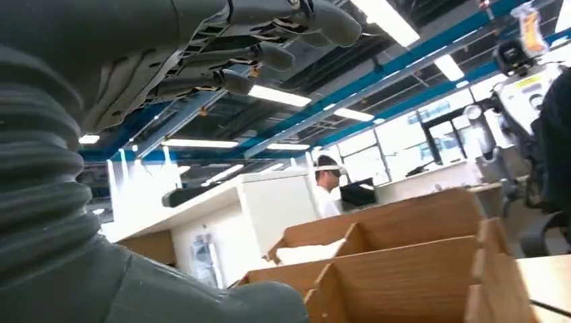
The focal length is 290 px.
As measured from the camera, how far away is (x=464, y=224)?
0.677 ft

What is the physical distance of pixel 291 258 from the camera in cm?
27.7

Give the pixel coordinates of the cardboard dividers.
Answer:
(404,270)

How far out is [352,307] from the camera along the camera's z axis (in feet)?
0.689

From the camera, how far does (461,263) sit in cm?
16.7

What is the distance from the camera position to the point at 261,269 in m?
0.264

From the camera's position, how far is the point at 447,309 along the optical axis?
17.3 centimetres

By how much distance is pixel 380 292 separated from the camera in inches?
7.76

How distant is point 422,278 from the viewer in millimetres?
180
